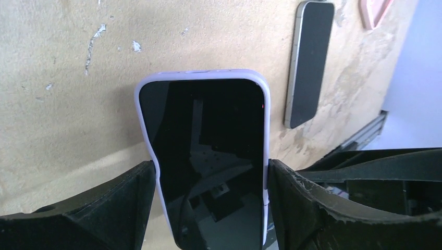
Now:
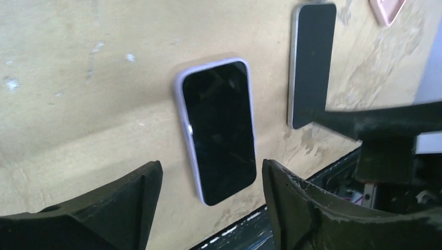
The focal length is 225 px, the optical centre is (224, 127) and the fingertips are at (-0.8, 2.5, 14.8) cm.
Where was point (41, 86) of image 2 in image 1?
[28, 76]
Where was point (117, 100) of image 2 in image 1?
[119, 96]
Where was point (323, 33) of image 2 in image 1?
[322, 33]
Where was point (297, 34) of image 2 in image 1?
[301, 31]
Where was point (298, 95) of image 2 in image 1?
[297, 94]
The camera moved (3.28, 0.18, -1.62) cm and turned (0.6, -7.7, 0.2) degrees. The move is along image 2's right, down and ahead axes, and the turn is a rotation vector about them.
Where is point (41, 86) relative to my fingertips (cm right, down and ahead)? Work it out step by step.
Match in image 1: (28, 76)
Lens distortion: small
With the camera's turn undone = (28, 76) rotated by (-0.6, 7.7, -0.2) degrees = (76, 84)
Disparity in x = 76 - 41 = 35 px
Pixels from centre = 76 - 224 = -148 px
Depth = (focal length * move right - pixels from centre * move ahead) / disparity = (225 * 3.28 - (-148) * (-1.62)) / 35 = (738 - 239.76) / 35 = 498.24 / 35 = 14.2 cm
Right of the camera ≈ -11.7 cm
Down from the camera ≈ -2.6 cm
From the fingertips = (right, down, depth) - fingertips = (-11.7, -2.6, 14.2) - (-0.8, 2.5, 14.8) = (-10.9, -5.1, -0.6) cm
Between the fingers? no
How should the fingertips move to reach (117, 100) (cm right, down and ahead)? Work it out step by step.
Match in image 1: (119, 96)
Lens distortion: small
With the camera's turn undone = (119, 96) rotated by (-0.6, 7.7, -0.2) degrees = (154, 100)
Disparity in x = 154 - 117 = 37 px
Pixels from centre = 154 - 224 = -70 px
Depth = (focal length * move right - pixels from centre * move ahead) / disparity = (225 * 3.28 - (-70) * (-1.62)) / 37 = (738 - 113.4) / 37 = 624.6 / 37 = 16.9 cm
Right of the camera = (x - centre x) * depth / focal length = (117 - 224) * 16.9 / 225 = -8.0 cm
Down from the camera = (y - centre y) * depth / focal length = (100 - 127) * 16.9 / 225 = -2.0 cm
From the fingertips = (right, down, depth) - fingertips = (-8.0, -2.0, 16.9) - (-0.8, 2.5, 14.8) = (-7.2, -4.5, 2.1) cm
Between the fingers? no
